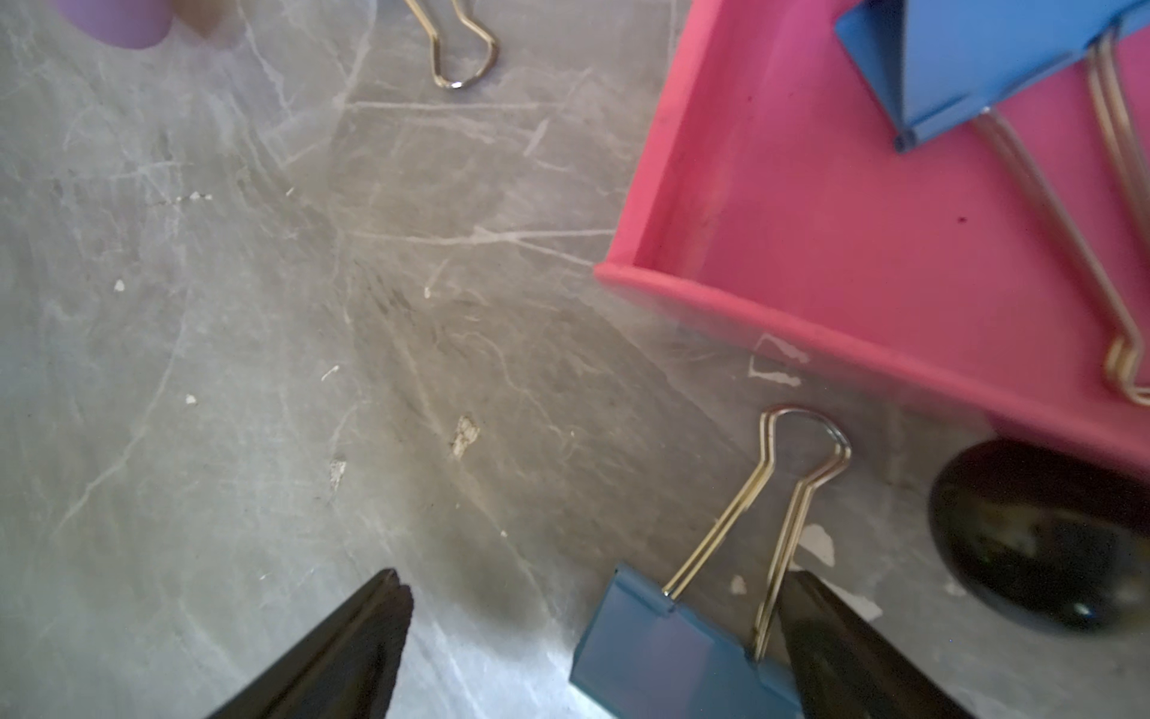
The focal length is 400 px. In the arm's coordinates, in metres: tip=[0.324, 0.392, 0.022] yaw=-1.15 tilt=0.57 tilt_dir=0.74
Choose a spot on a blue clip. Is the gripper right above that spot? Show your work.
Blue clip: at (671, 648)
Where the gripper would land: (600, 565)
Gap right in the image ≈ 0.019 m
Gap up in the image ≈ -0.017 m
Image right, in the arm's axes = (cos(yaw), sin(yaw)) = (cos(-1.15), sin(-1.15)) = (0.408, -0.913)
Image up, in the arm's axes = (-sin(yaw), cos(yaw)) = (0.913, 0.408)
Move = gap right × image right + gap up × image up = 0.019 × (0.408, -0.913) + (-0.017) × (0.913, 0.408) = (-0.008, -0.024) m
Goal = tip + move = (0.324, 0.392) + (-0.008, -0.024) = (0.316, 0.368) m
Distance to move = √((-0.008)² + (-0.024)²) = 0.025 m
Lined up (within 0.02 m)? 0.025 ≥ 0.02, so no
